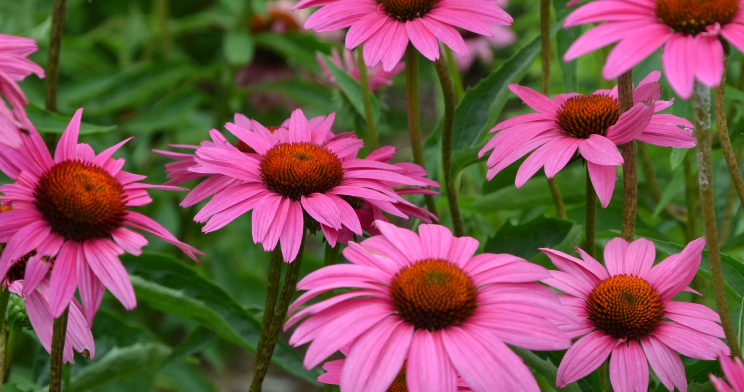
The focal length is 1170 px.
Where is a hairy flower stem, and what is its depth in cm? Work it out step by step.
Position in the image: (448, 143)
Edges: (443, 55), (456, 235)
Span in the image = √((456 - 443)² + (235 - 55)²) = 180 px
Physical span ≈ 7.7 cm
Depth = focal length × physical span / span in the image = 1170 × 7.7 / 180 = 50.0 cm
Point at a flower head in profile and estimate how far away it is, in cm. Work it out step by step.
Position in the image: (295, 181)
Edges: (187, 169), (431, 183)
Span in the image = √((431 - 187)² + (183 - 169)²) = 244 px
Physical span ≈ 9.3 cm
Depth = focal length × physical span / span in the image = 1170 × 9.3 / 244 = 44.6 cm
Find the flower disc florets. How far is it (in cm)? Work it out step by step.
Position in the image: (80, 200)
Edges: (38, 181), (123, 220)
Span in the image = √((123 - 38)² + (220 - 181)²) = 94 px
Physical span ≈ 3.2 cm
Depth = focal length × physical span / span in the image = 1170 × 3.2 / 94 = 39.8 cm
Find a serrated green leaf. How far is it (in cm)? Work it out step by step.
Position in the image: (204, 305)
Edges: (123, 256), (317, 375)
Span in the image = √((317 - 123)² + (375 - 256)²) = 228 px
Physical span ≈ 10.4 cm
Depth = focal length × physical span / span in the image = 1170 × 10.4 / 228 = 53.4 cm
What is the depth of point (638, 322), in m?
0.42
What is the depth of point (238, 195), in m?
0.44
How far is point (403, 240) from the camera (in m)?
0.41
